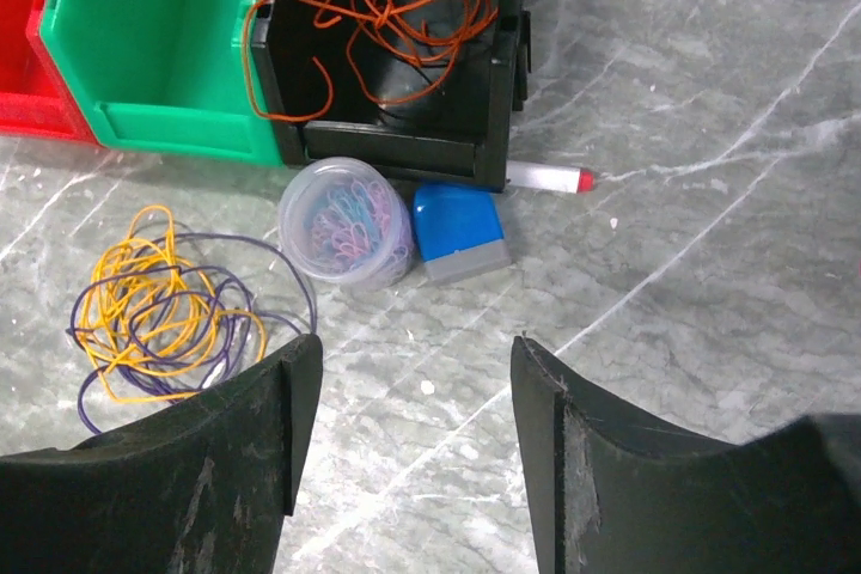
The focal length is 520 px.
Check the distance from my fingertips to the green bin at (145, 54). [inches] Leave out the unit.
11.3
